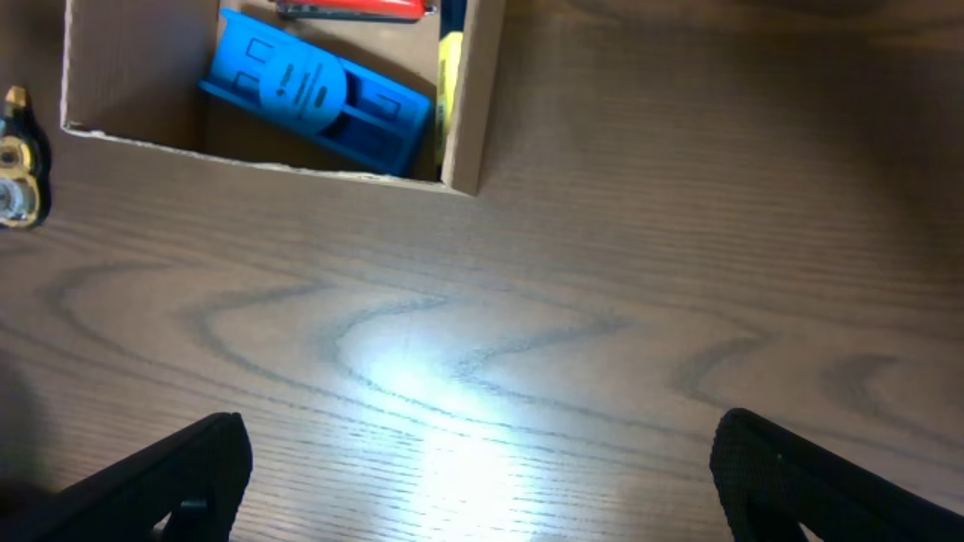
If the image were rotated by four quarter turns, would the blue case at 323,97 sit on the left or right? left
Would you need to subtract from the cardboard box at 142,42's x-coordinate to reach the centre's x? no
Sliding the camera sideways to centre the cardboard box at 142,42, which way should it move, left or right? left
